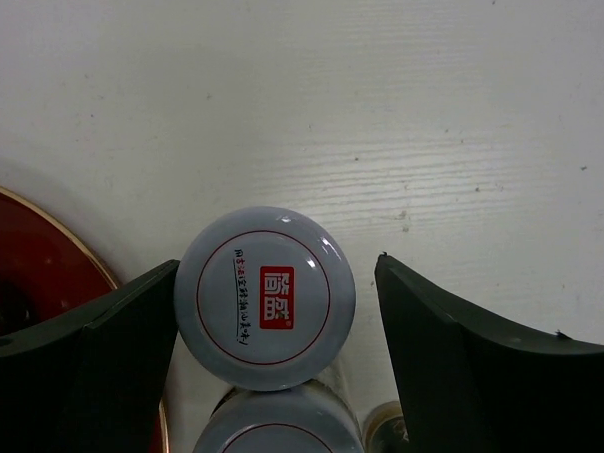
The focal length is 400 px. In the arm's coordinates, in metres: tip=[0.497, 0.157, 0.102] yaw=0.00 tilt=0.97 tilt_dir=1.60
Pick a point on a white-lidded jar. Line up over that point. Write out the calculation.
White-lidded jar: pixel (263, 295)
Where the gripper would land: (279, 267)
Error right in the picture ≈ -0.004 m
Error up in the picture ≈ -0.008 m
Picture right, in the arm's axes = (cos(yaw), sin(yaw)) = (cos(0.00), sin(0.00)) = (1.000, 0.000)
Picture up, in the arm's axes = (-sin(yaw), cos(yaw)) = (0.000, 1.000)
Move = error right × picture right + error up × picture up = -0.004 × (1.000, 0.000) + (-0.008) × (0.000, 1.000) = (-0.004, -0.008) m
New position = tip + move = (0.497, 0.157) + (-0.004, -0.008) = (0.493, 0.149) m
Distance to move = √((-0.004)² + (-0.008)²) = 0.009 m
Already lined up (within 0.02 m)? 0.009 < 0.02, so yes
